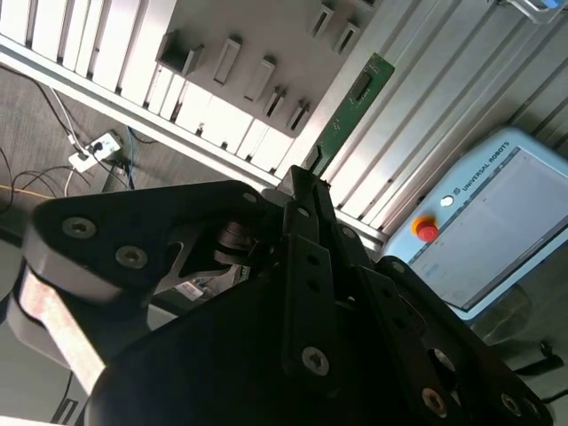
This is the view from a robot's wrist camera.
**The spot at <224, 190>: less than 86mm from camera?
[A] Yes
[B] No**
[B] No

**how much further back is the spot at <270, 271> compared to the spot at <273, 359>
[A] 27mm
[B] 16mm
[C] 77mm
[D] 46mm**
[A] 27mm

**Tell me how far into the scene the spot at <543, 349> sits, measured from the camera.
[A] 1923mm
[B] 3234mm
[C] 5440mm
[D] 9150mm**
[A] 1923mm

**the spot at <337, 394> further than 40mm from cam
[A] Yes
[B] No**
[A] Yes

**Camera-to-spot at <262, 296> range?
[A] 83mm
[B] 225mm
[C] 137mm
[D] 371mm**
[A] 83mm

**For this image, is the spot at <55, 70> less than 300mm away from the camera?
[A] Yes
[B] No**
[B] No

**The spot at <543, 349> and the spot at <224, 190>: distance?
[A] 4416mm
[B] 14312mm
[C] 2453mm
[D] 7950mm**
[C] 2453mm

